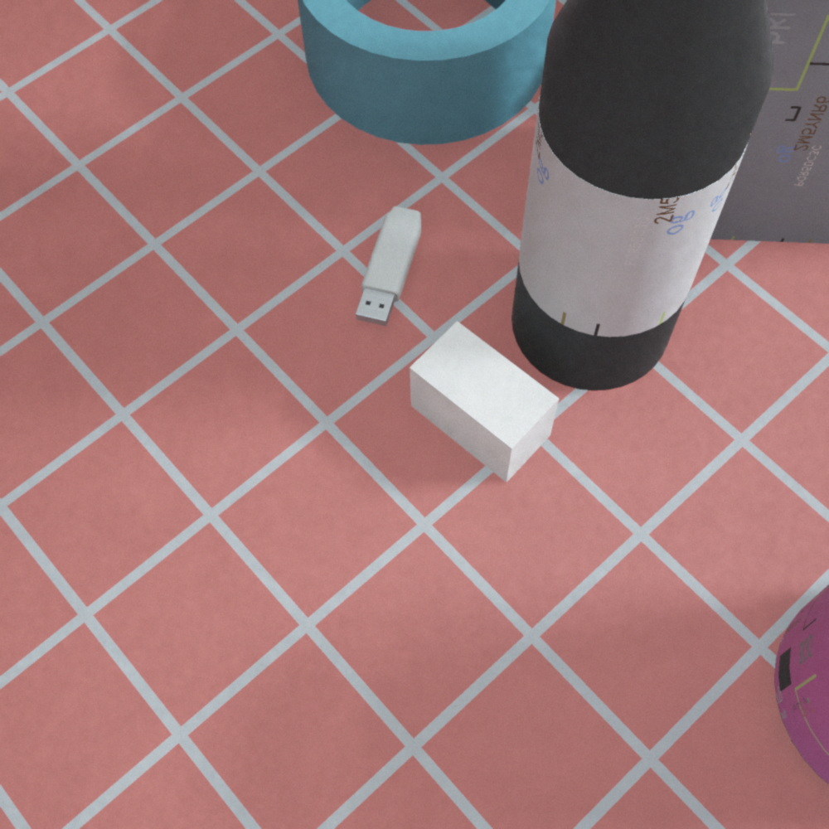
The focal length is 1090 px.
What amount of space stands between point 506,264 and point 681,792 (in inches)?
7.94

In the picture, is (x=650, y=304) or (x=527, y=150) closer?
(x=650, y=304)

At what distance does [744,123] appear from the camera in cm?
28.2

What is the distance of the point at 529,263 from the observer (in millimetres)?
361

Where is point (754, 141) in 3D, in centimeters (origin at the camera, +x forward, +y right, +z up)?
(37.6, 11.7, 9.4)

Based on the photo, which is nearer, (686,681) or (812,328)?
(686,681)

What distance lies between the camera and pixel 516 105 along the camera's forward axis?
453 millimetres

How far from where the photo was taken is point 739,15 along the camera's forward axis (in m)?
0.257

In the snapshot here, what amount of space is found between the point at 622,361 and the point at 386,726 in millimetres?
148

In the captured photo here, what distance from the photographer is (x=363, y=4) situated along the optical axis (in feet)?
1.593

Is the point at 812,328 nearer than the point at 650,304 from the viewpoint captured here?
No

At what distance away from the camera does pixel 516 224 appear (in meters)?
0.434

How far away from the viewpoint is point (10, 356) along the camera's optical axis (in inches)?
16.18

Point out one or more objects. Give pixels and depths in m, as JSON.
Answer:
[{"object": "plug", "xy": [389, 265], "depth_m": 0.417}]

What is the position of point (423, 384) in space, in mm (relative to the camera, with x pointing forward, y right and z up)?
(376, 3, 10)

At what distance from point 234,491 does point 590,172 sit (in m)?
0.171

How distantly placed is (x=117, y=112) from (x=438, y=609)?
0.831ft

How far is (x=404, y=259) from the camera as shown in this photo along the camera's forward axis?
1.372 ft
